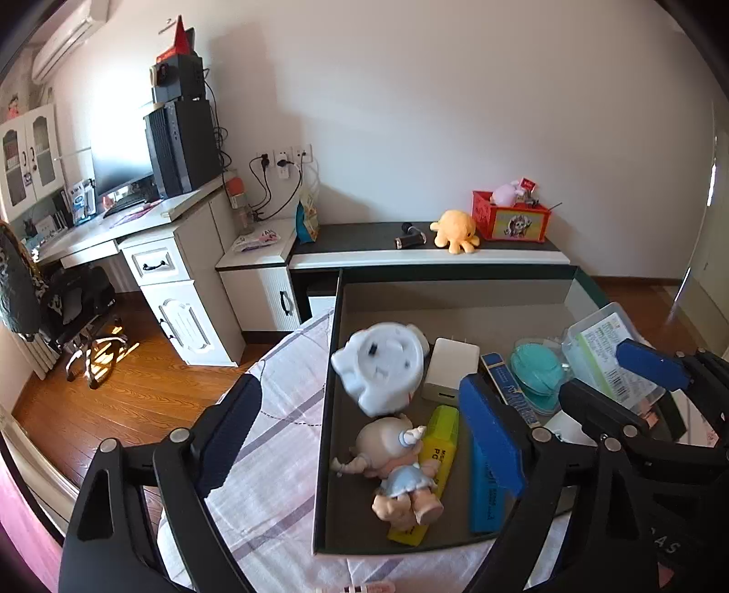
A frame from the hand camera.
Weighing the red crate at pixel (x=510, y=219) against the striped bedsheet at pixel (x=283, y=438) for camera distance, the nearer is the striped bedsheet.
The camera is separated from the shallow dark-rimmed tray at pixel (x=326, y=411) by 15.0 centimeters.
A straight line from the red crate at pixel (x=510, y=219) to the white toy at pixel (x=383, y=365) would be 114.0 centimeters long.
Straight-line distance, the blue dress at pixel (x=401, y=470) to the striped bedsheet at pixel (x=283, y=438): 9.7 centimeters.
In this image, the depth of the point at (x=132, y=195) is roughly 101.8 centimeters.
